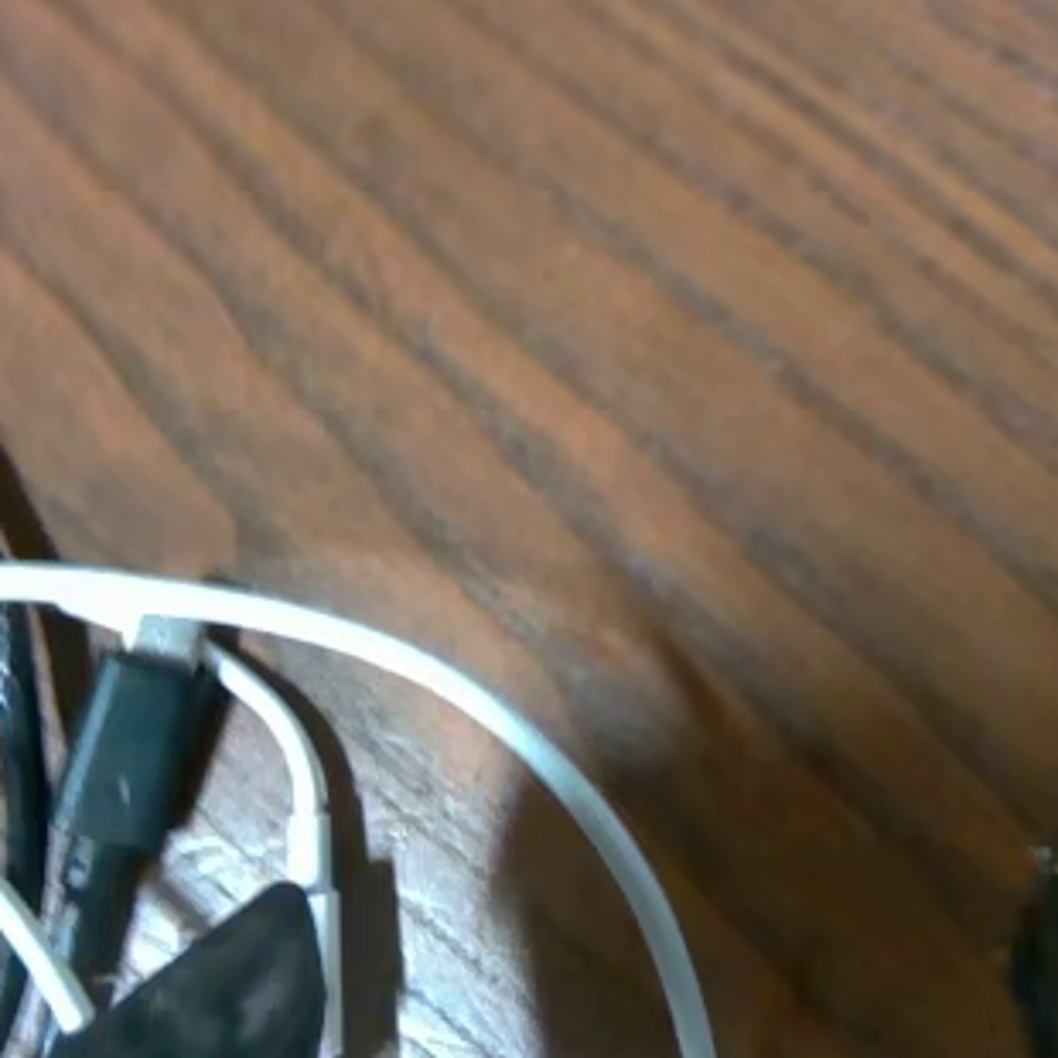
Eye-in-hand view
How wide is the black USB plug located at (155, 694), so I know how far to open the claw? approx. 13 mm
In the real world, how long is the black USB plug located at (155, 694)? approx. 39 mm
